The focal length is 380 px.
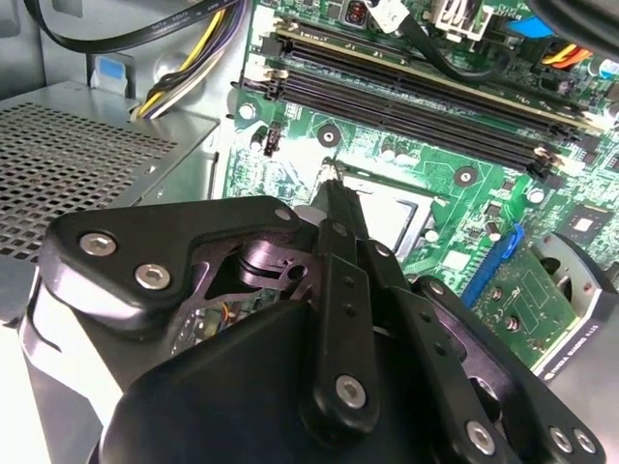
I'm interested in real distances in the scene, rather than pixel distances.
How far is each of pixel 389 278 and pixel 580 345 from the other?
11.1cm

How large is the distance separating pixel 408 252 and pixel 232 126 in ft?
0.410

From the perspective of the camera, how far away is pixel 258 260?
0.111m

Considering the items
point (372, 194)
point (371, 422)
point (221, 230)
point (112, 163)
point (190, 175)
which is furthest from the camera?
point (372, 194)

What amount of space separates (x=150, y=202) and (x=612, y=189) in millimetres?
223

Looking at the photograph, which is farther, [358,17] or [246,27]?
[246,27]

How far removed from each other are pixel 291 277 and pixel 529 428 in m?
0.069

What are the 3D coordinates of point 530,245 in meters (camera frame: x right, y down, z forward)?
(0.116, 0.008, 0.198)

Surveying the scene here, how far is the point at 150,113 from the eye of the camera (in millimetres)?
188

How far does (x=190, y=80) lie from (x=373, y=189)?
106 mm

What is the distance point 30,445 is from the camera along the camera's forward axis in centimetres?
11.2

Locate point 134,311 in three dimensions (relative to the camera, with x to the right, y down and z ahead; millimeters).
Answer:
(-30, 14, 65)

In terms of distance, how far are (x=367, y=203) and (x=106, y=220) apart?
15.2 cm

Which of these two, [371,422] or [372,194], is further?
[372,194]

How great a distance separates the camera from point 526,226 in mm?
212

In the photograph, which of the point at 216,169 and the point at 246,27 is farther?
the point at 216,169

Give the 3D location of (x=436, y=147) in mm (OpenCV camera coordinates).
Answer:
(65, -42, 195)

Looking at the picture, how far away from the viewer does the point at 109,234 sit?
7.5 centimetres

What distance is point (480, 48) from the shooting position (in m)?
0.158

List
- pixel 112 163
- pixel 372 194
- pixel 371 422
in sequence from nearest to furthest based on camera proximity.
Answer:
1. pixel 371 422
2. pixel 112 163
3. pixel 372 194

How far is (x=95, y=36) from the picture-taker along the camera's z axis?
193 millimetres

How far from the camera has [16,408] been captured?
101 millimetres

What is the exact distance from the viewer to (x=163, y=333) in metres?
0.071
